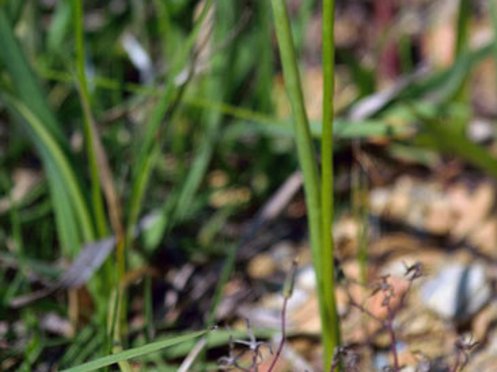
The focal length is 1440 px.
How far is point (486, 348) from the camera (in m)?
0.385
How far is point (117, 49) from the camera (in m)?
0.469
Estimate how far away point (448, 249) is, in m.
0.427
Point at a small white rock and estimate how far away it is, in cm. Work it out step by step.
Pixel: (456, 291)
Endpoints: (424, 302), (488, 281)
Span in the image = sqrt((488 - 424)**2 + (302 - 281)**2) = 67 px
True span ~ 1.8 cm
Depth = focal length * true span / span in the image = 1440 * 1.8 / 67 = 38.7 cm
